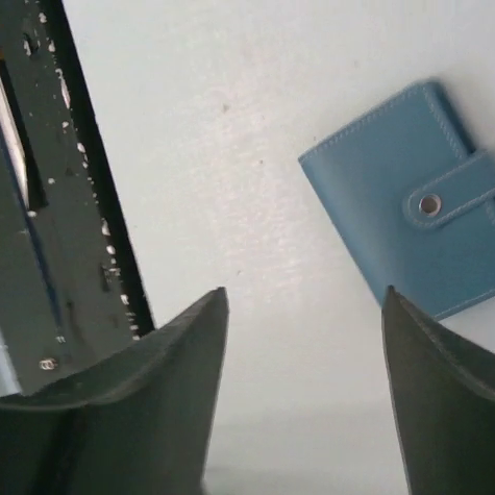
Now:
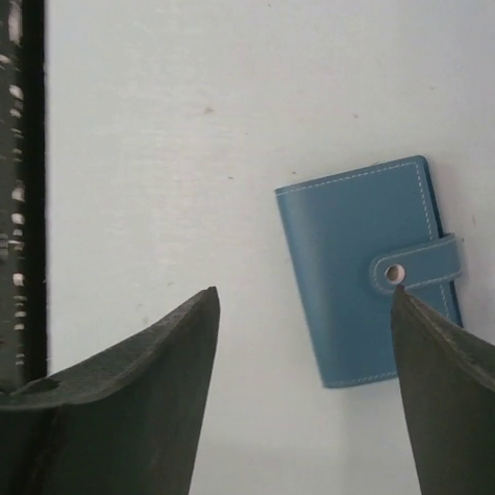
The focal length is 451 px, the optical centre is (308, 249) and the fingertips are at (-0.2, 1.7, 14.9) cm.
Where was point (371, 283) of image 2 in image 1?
[409, 221]
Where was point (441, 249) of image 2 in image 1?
[475, 166]
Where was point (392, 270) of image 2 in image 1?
[427, 202]
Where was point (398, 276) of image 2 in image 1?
[435, 207]
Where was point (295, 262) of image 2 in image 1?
[335, 221]
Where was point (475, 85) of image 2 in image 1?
out of view
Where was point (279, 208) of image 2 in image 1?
[306, 175]
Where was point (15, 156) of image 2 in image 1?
[94, 200]
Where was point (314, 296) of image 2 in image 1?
[362, 250]
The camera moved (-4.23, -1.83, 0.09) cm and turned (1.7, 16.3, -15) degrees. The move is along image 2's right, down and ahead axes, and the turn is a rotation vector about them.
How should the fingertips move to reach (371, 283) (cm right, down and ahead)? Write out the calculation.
In image 1: (409, 221)
Lens distortion: small
Corrected for the turn = (409, 221) rotated by (-1.7, -16.3, 15) degrees = (282, 245)
Disparity in x = 282 − 371 = -89 px
Pixels from centre = 282 − 308 = -26 px
Depth = (focal length × move right − pixels from centre × move ahead) ÷ disparity = (451 × (-4.23) − (-26) × 0.09) ÷ (-89) = (-1907.73 − (-2.34)) ÷ (-89) = -1905.39 ÷ (-89) = 21.4 cm
Right of the camera = (x − centre x) × depth ÷ focal length = (371 − 308) × 21.4 ÷ 451 = 3.0 cm
Down from the camera = (y − centre y) × depth ÷ focal length = (283 − 249) × 21.4 ÷ 451 = 1.6 cm
Offset = (right, down, depth) − fingertips = (3.0, 1.6, 21.4) − (-0.2, 1.7, 14.9) = (3.2, -0.1, 6.5) cm
Between the fingers? no
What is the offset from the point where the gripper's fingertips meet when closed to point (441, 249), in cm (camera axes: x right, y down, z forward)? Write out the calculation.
In image 1: (475, 166)
Lens distortion: small
Corrected for the turn = (475, 166) rotated by (-1.7, -16.3, 15) degrees = (353, 211)
Disparity in x = 353 − 441 = -88 px
Pixels from centre = 353 − 308 = 45 px
Depth = (focal length × move right − pixels from centre × move ahead) ÷ disparity = (451 × (-4.23) − 45 × 0.09) ÷ (-88) = (-1907.73 − 4.05) ÷ (-88) = -1911.78 ÷ (-88) = 21.7 cm
Right of the camera = (x − centre x) × depth ÷ focal length = (441 − 308) × 21.7 ÷ 451 = 6.4 cm
Down from the camera = (y − centre y) × depth ÷ focal length = (249 − 249) × 21.7 ÷ 451 = 0.0 cm
Offset = (right, down, depth) − fingertips = (6.4, 0.0, 21.7) − (-0.2, 1.7, 14.9) = (6.6, -1.7, 6.8) cm
Between the fingers? no
